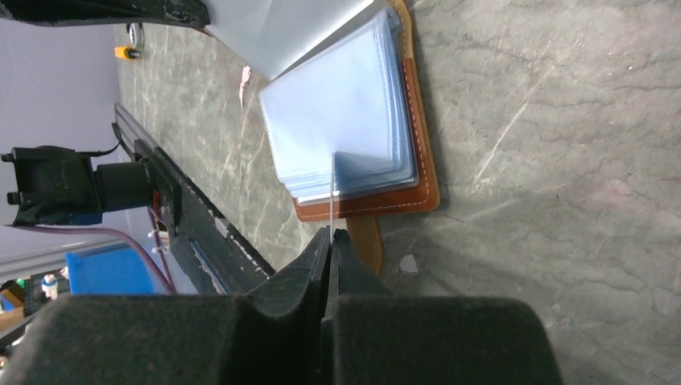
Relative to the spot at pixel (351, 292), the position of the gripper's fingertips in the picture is higher.
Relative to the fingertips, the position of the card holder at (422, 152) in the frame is higher.
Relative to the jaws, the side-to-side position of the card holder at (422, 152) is 34 millimetres to the right.
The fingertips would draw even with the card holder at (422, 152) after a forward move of 15 millimetres.
